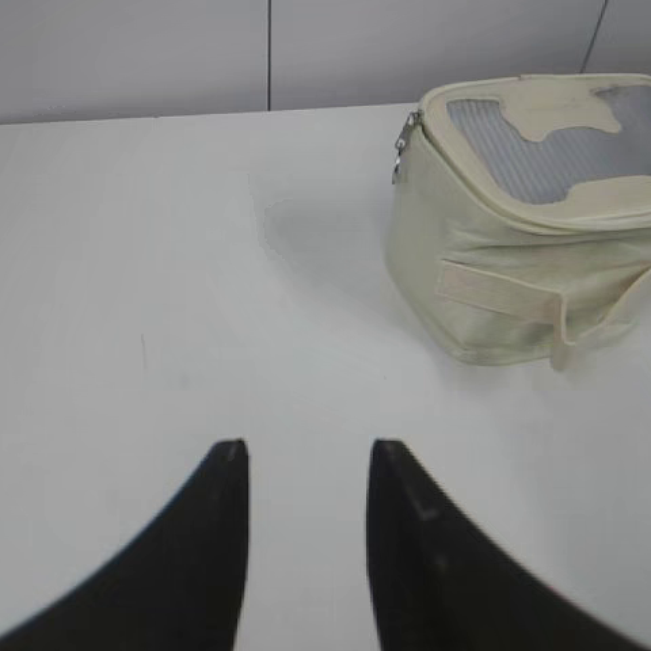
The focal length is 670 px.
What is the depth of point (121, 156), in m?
0.65
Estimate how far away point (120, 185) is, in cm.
61.0
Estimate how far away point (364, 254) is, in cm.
55.0
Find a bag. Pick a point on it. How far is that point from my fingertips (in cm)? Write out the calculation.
Where the fingertips would meet: pixel (308, 500), depth ≈ 12.0 cm
Bag: pixel (537, 259), depth ≈ 40.7 cm
Ahead = object depth - fingertip depth = 40.7 - 12.0 = 28.7 cm
Right of the fingertips ≈ 14.6 cm
Down from the fingertips ≈ -6.2 cm
Straight-line distance = √(ahead² + right² + down²) = √(28.7² + 14.6² + (-6.2)²) = 32.8 cm
